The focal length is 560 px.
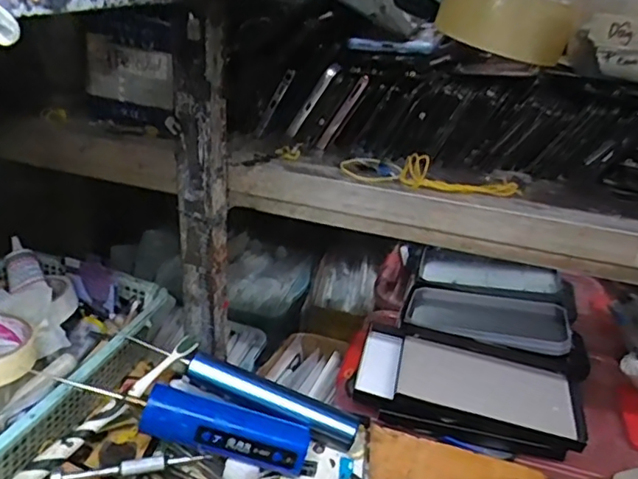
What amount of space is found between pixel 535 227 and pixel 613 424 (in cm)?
29.4

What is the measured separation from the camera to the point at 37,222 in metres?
0.844

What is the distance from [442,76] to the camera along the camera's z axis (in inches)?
17.96

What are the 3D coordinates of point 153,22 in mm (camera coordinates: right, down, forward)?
(-132, -173, 447)

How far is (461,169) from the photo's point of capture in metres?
0.459

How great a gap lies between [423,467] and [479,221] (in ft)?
0.709

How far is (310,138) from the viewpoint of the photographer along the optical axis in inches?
19.24

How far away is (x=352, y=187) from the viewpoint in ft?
1.394

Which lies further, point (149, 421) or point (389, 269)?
point (389, 269)

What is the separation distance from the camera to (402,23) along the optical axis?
0.545m

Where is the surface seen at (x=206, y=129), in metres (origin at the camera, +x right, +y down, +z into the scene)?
(-0.081, -0.079, 0.405)

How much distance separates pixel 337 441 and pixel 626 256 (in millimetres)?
265

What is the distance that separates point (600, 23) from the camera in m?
0.381

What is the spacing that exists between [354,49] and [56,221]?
602 millimetres

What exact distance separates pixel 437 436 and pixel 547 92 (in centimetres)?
32.3

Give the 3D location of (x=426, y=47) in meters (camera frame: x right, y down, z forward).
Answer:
(0.081, -0.144, 0.421)

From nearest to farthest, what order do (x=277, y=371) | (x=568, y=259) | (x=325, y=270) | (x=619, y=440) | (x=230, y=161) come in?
(x=568, y=259)
(x=230, y=161)
(x=619, y=440)
(x=277, y=371)
(x=325, y=270)

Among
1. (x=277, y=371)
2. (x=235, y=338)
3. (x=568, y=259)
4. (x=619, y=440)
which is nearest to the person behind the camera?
(x=568, y=259)

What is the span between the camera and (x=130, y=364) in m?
0.541

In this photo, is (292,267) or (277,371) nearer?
(277,371)

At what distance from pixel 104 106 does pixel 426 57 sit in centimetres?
28.2

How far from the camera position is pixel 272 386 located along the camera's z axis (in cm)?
48.1

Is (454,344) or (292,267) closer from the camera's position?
(454,344)
